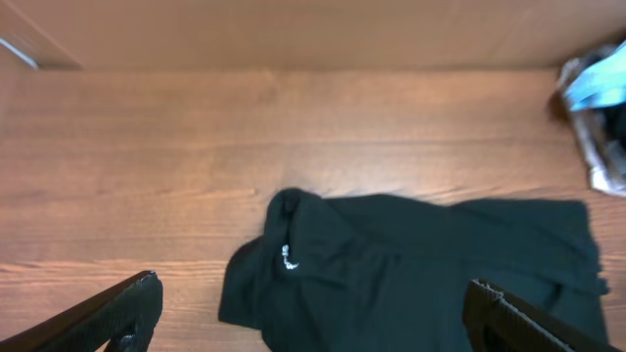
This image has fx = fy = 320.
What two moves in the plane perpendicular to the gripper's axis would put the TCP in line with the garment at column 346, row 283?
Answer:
5.1 centimetres to the right; 29.2 centimetres down
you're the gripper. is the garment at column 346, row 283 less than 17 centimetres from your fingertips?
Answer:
No
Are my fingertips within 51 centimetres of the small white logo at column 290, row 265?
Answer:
Yes
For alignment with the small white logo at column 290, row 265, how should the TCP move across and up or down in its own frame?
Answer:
3.5 centimetres to the left; 24.3 centimetres down
